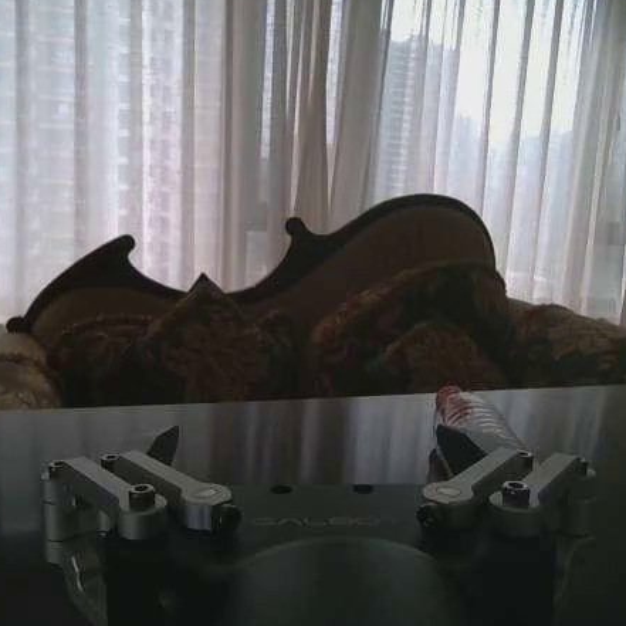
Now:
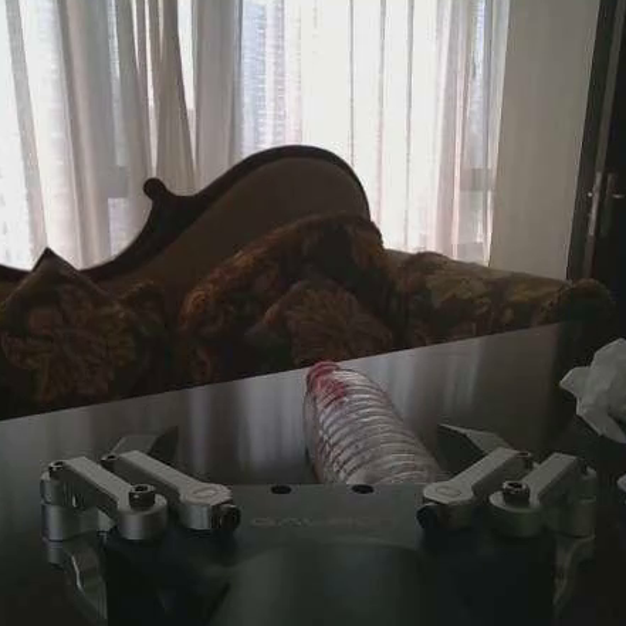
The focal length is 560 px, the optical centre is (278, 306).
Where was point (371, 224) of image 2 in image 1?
[495, 274]
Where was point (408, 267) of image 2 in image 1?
[530, 318]
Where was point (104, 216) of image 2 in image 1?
[243, 247]
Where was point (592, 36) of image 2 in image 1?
out of view
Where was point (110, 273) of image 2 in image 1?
[250, 298]
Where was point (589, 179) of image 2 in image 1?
out of view
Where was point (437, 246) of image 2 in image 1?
[564, 298]
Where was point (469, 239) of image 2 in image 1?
[601, 293]
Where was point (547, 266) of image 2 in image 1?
out of view
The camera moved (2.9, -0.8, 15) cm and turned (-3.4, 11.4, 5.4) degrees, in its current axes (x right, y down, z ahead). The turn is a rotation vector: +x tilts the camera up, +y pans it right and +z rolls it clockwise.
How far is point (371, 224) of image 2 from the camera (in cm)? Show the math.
Match in image 1: (495, 274)
Lens distortion: small
Corrected for the turn = (495, 274) rotated by (3.4, -11.4, -5.4) degrees = (370, 229)
Shift in y = 229 - 224 = 5 px, too small to triangulate
Depth by eye ≈ 176.7 cm
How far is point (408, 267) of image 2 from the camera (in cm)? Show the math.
Match in image 1: (530, 318)
Lens distortion: small
Corrected for the turn = (530, 318) rotated by (3.4, -11.4, -5.4) degrees = (404, 268)
Shift in x = 404 - 408 = -4 px, too small to triangulate
Depth by eye ≈ 174.3 cm
